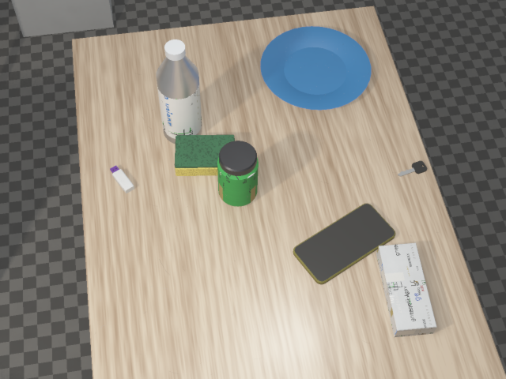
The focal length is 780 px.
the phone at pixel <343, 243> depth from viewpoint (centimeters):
117.5
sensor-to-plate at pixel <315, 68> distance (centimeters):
137.0
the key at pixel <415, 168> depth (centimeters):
125.8
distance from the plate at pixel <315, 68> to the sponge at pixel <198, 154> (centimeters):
28.7
